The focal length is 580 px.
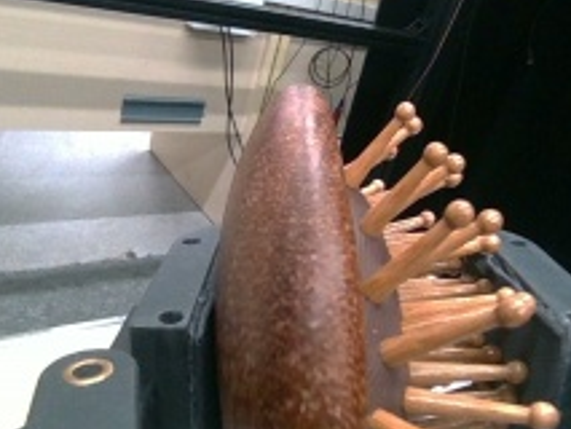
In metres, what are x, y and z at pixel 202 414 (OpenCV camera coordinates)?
(-0.012, 0.028, 0.080)

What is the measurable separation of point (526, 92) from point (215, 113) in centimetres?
75.4

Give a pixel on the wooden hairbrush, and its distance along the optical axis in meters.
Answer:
(298, 320), 0.069 meters

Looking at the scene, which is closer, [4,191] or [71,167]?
[4,191]

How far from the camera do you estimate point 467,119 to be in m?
1.406

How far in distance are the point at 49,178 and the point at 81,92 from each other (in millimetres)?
514

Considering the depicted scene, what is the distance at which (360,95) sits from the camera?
1.363 meters

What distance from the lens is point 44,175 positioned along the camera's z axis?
5.666 feet

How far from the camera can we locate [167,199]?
5.906 feet

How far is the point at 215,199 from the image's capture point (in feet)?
5.635

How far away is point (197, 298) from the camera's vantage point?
0.086 m

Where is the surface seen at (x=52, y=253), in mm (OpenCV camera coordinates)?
(-567, 96, 1416)

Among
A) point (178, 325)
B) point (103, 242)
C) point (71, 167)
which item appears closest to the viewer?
point (178, 325)

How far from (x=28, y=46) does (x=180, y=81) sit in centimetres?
34.6

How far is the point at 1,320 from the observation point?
1183mm

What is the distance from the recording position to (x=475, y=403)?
0.271 ft

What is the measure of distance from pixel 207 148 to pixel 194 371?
1667 mm

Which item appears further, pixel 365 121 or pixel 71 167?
pixel 71 167
